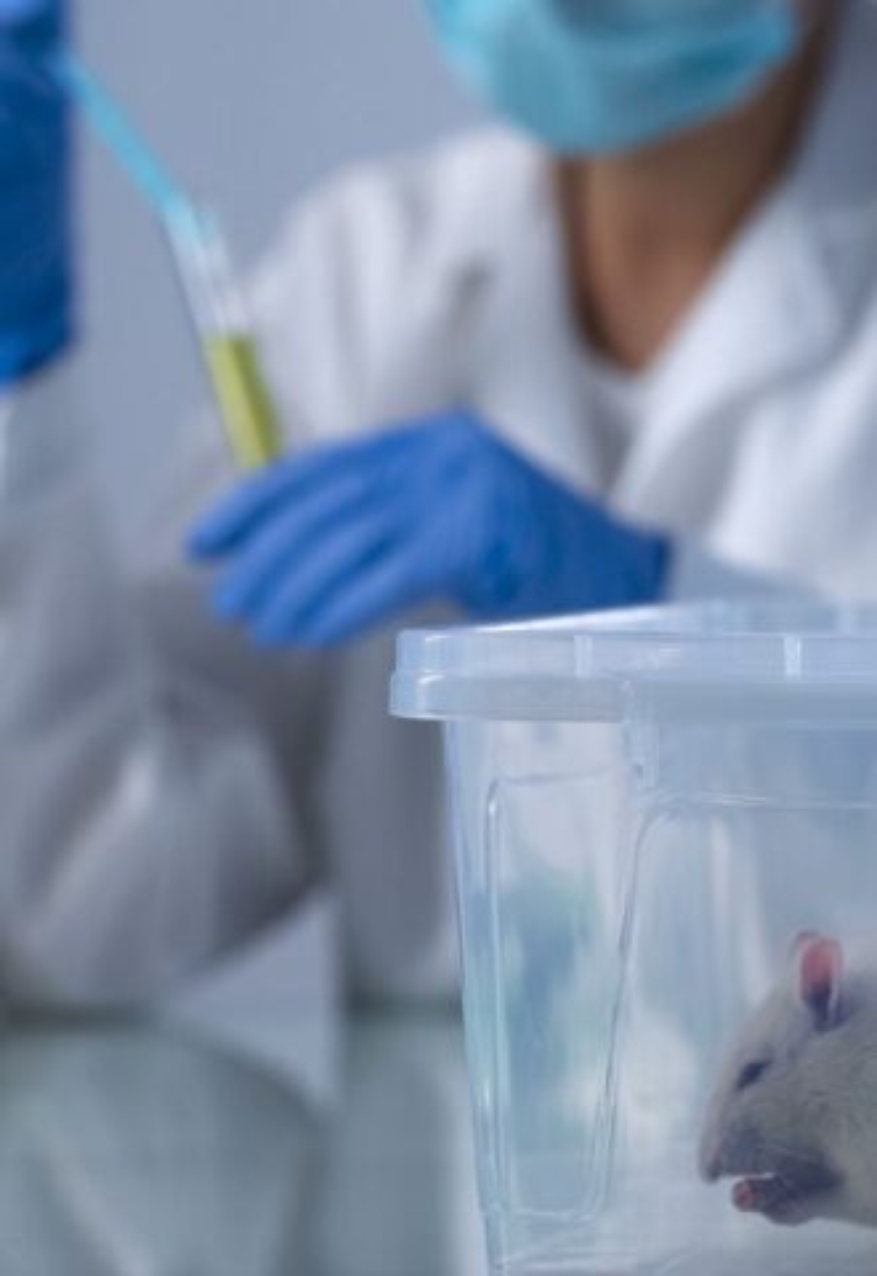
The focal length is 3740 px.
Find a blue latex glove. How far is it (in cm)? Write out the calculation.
Location: (415, 538)
Edges: (192, 543), (660, 538)
Size in the image = √((660 − 192)² + (543 − 538)²) = 468 px
Actual size ≈ 17.0 cm
Depth = focal length × actual size / size in the image = 3740 × 17.0 / 468 = 135.9 cm
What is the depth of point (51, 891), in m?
1.51
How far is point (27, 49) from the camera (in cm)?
142.7
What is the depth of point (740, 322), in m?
1.48
